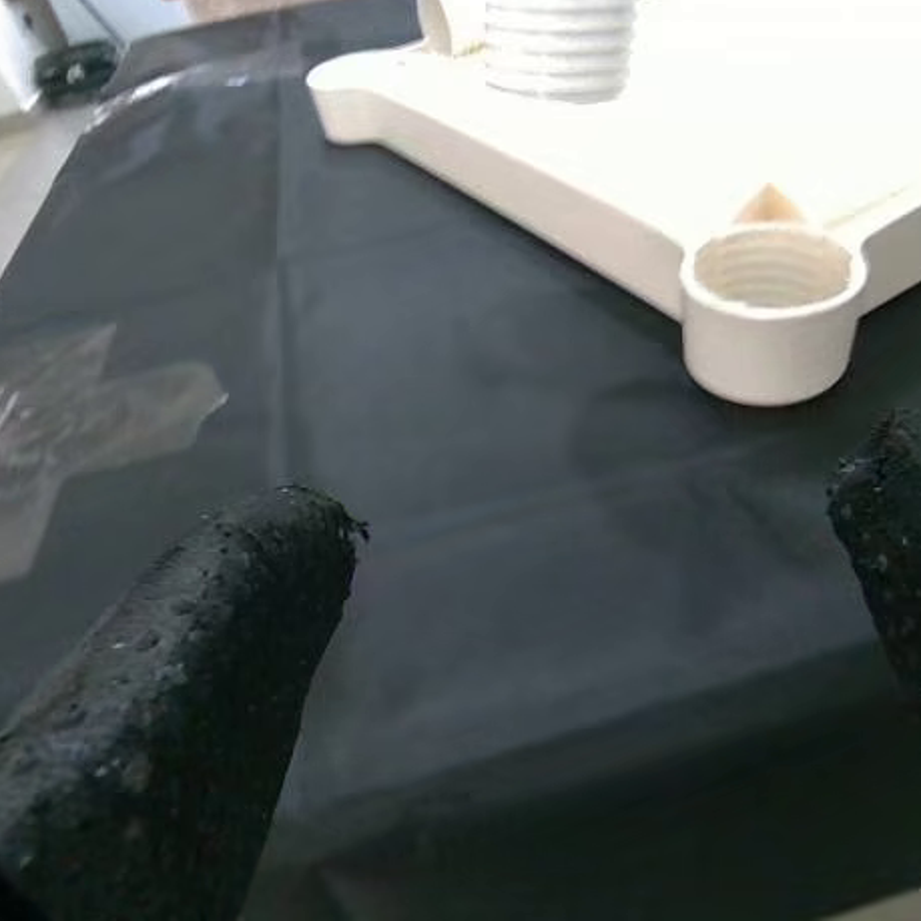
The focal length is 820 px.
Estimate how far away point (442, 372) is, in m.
0.292
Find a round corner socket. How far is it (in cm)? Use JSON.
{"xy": [771, 289], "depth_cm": 26.8}
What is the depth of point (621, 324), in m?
0.297
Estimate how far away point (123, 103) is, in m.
0.611
